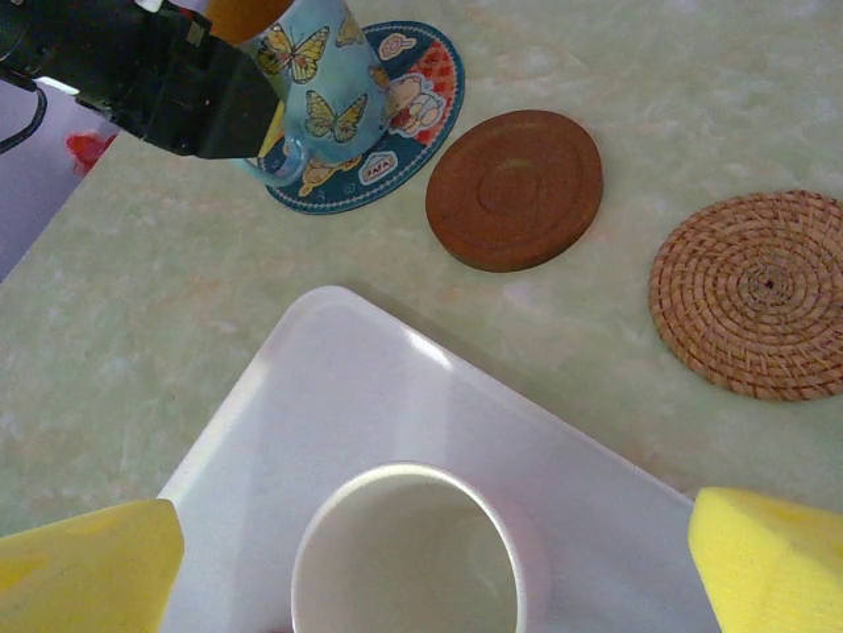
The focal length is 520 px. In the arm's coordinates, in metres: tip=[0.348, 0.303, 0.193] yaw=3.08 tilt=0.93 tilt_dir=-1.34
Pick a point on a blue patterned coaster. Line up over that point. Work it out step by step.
Blue patterned coaster: at (410, 92)
Spot straight below the gripper: (573, 541)
Offset right in the image ≈ -0.074 m
Offset up in the image ≈ 0.312 m
Image right, in the arm's axes = (cos(yaw), sin(yaw)) = (cos(3.08), sin(3.08)) = (-0.998, 0.062)
Image up, in the arm's axes = (-sin(yaw), cos(yaw)) = (-0.062, -0.998)
Move = offset right × image right + offset up × image up = -0.074 × (-0.998, 0.062) + 0.312 × (-0.062, -0.998) = (0.055, -0.316) m
Target = tip + move = (0.348, 0.303) + (0.055, -0.316) = (0.403, -0.013) m
Distance to move = √(0.055² + (-0.316)²) = 0.321 m
Already lined up (within 0.02 m)? 0.321 ≥ 0.02, so no
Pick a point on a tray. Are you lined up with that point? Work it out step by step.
Tray: at (304, 410)
Spot straight below the gripper: (573, 541)
Offset right in the image ≈ -0.152 m
Offset up in the image ≈ 0.080 m
Image right, in the arm's axes = (cos(yaw), sin(yaw)) = (cos(3.08), sin(3.08)) = (-0.998, 0.062)
Image up, in the arm's axes = (-sin(yaw), cos(yaw)) = (-0.062, -0.998)
Move = offset right × image right + offset up × image up = -0.152 × (-0.998, 0.062) + 0.080 × (-0.062, -0.998) = (0.147, -0.089) m
Target = tip + move = (0.348, 0.303) + (0.147, -0.089) = (0.495, 0.214) m
Distance to move = √(0.147² + (-0.089)²) = 0.172 m
Lined up (within 0.02 m)? 0.172 ≥ 0.02, so no
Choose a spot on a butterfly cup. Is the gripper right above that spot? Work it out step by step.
Butterfly cup: at (318, 99)
Spot straight below the gripper: (573, 541)
Offset right in the image ≈ -0.112 m
Offset up in the image ≈ 0.259 m
Image right, in the arm's axes = (cos(yaw), sin(yaw)) = (cos(3.08), sin(3.08)) = (-0.998, 0.062)
Image up, in the arm's axes = (-sin(yaw), cos(yaw)) = (-0.062, -0.998)
Move = offset right × image right + offset up × image up = -0.112 × (-0.998, 0.062) + 0.259 × (-0.062, -0.998) = (0.096, -0.265) m
Target = tip + move = (0.348, 0.303) + (0.096, -0.265) = (0.444, 0.038) m
Distance to move = √(0.096² + (-0.265)²) = 0.282 m
Lined up (within 0.02 m)? 0.282 ≥ 0.02, so no
